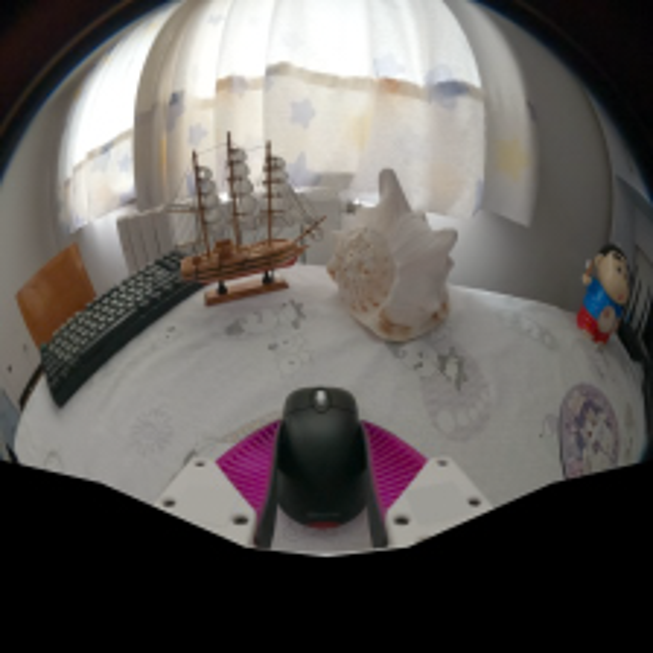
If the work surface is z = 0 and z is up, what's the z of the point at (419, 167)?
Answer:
19.9 cm.
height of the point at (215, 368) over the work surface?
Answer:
0.0 cm.
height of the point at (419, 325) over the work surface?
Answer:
1.6 cm.
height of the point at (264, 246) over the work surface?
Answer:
7.2 cm.
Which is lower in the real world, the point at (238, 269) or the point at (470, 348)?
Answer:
The point at (470, 348).
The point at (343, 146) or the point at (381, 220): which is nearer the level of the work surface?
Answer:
The point at (381, 220).
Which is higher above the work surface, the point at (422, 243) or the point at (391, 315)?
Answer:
The point at (422, 243).
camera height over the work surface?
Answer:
20.1 cm.
